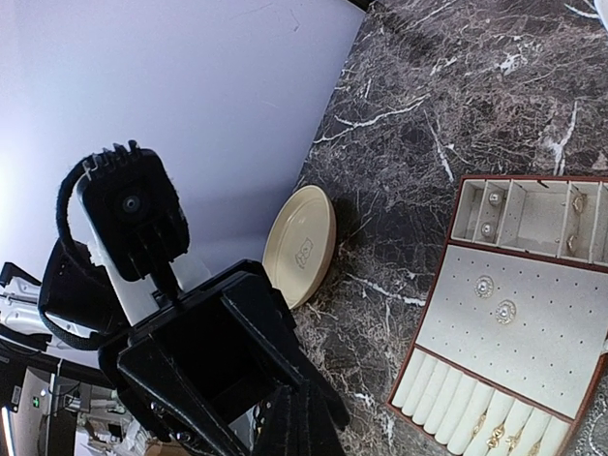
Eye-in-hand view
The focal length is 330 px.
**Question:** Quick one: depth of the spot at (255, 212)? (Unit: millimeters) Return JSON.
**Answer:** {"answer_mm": 667}

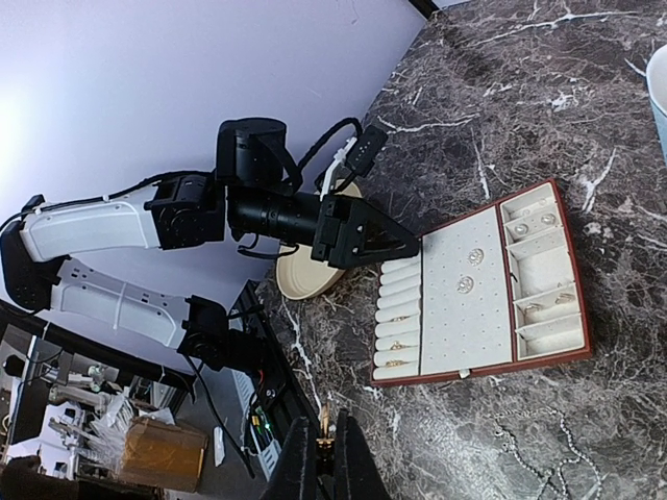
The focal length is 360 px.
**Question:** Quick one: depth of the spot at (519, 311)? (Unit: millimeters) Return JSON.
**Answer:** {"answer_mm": 248}

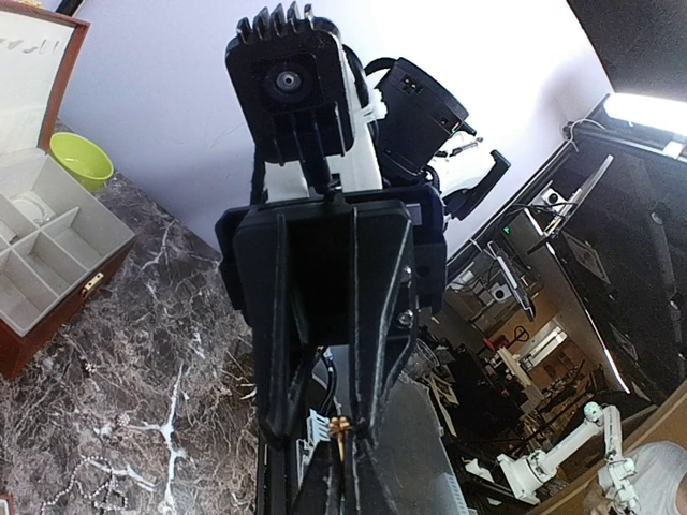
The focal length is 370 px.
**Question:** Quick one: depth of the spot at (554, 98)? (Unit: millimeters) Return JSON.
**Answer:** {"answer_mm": 659}

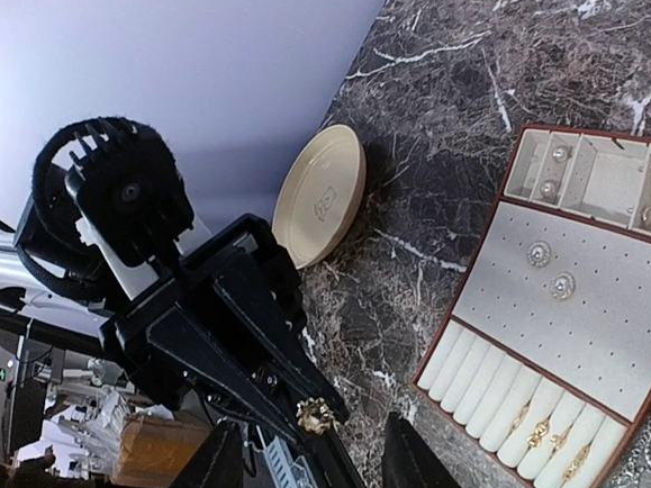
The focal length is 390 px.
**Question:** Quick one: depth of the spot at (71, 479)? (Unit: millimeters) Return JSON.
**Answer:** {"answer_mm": 1911}

